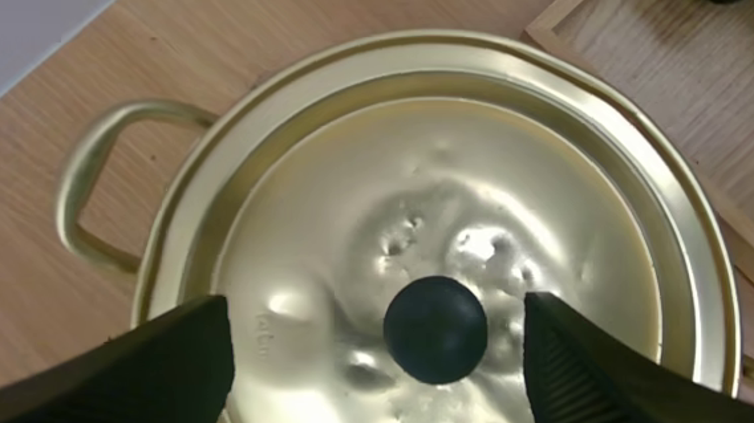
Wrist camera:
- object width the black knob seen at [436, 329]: 1 inch
